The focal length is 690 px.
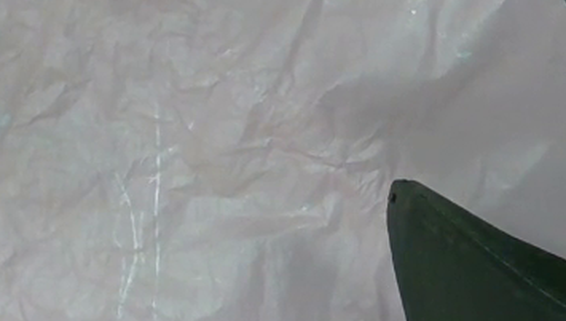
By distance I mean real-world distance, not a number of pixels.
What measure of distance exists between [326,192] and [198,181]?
53 mm

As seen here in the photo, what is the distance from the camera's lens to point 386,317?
27.1 centimetres

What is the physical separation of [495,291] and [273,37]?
0.191 meters

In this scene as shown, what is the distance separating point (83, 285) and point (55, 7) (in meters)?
0.123

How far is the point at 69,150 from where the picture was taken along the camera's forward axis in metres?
0.297

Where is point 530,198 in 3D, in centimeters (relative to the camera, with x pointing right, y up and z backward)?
(8.6, -1.3, -25.6)

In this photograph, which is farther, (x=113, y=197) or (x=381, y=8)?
(x=113, y=197)

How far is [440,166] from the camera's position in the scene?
263 mm

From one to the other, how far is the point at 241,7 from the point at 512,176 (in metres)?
0.121

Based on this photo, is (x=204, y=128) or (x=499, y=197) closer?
(x=499, y=197)

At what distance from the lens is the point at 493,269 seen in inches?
3.89

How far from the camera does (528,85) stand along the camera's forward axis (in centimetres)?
24.8

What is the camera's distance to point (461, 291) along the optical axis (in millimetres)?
111

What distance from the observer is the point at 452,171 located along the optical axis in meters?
0.262

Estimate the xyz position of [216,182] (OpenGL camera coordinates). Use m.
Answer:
(-0.028, -0.009, -0.284)

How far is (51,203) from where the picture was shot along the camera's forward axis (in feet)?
0.985

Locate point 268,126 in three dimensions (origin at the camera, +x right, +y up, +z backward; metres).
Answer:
(-0.006, 0.014, -0.278)

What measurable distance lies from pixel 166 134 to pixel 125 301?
2.86 inches

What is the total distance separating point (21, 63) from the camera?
30.0 centimetres

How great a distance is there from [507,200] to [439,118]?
3.7cm
